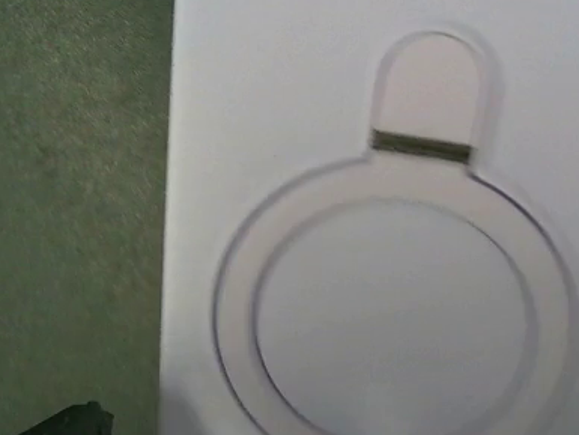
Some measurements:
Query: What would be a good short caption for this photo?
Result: Pale ring with a banded tab on white
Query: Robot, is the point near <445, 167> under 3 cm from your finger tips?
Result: nope
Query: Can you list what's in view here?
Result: pale ring with a tab, white flat surface, green surface, dark gripper tip
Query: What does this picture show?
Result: A pale ring-shaped piece with a rounded tab and a dark band across its neck lies on a white surface beside a green area, with a dark object poking in at the bottom left corner.
